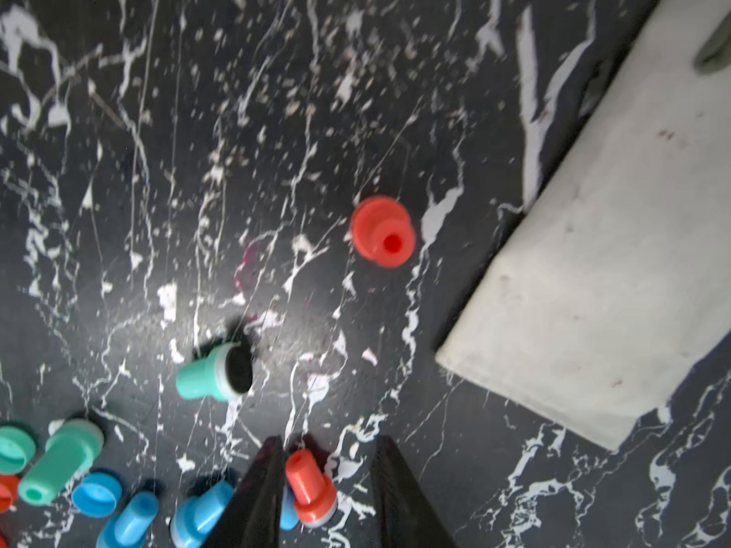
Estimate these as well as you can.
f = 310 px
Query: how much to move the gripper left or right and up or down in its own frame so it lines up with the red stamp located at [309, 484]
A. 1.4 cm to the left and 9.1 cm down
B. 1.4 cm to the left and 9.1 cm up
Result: A. 1.4 cm to the left and 9.1 cm down
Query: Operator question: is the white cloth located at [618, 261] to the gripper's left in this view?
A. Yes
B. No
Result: B. No
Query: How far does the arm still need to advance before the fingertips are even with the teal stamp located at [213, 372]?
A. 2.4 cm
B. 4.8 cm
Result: B. 4.8 cm
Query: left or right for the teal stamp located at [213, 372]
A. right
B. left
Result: B. left
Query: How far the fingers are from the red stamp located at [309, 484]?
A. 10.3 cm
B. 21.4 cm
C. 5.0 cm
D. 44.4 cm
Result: A. 10.3 cm
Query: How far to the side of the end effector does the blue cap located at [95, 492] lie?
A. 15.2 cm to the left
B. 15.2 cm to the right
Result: A. 15.2 cm to the left
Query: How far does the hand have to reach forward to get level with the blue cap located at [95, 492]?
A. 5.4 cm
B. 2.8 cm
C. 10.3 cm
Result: A. 5.4 cm
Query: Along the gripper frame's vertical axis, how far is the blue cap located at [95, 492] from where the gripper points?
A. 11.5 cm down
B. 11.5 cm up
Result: A. 11.5 cm down
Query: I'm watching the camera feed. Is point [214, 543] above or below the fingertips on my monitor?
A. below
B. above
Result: A. below
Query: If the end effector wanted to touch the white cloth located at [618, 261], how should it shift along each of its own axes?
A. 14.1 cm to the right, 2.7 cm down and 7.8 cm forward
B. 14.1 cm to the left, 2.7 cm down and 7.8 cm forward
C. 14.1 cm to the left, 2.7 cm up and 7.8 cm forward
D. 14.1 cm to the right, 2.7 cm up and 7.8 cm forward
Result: D. 14.1 cm to the right, 2.7 cm up and 7.8 cm forward
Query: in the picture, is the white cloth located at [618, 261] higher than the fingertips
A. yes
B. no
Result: A. yes
